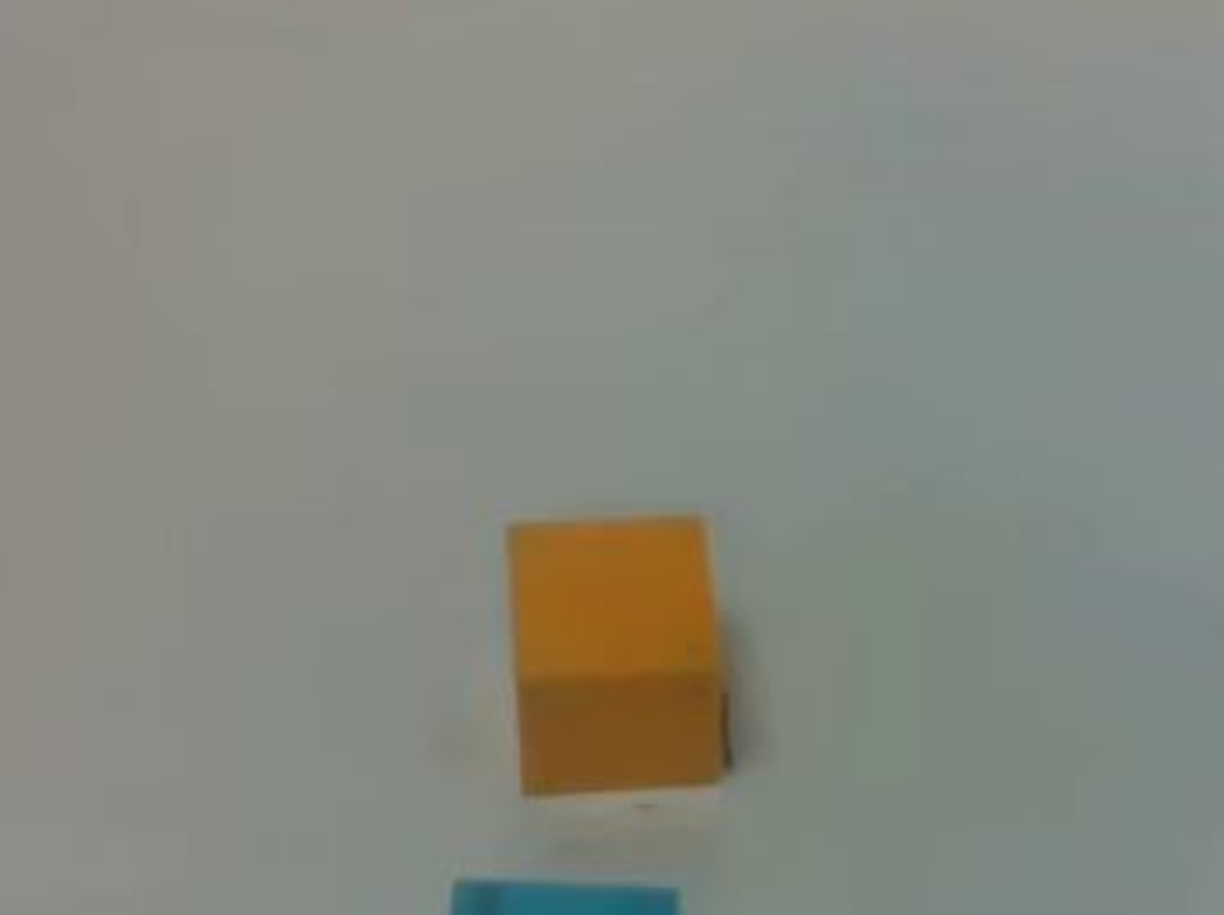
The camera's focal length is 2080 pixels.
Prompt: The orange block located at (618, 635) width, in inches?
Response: 1.6

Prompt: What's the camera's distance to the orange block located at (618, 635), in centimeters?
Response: 40.7

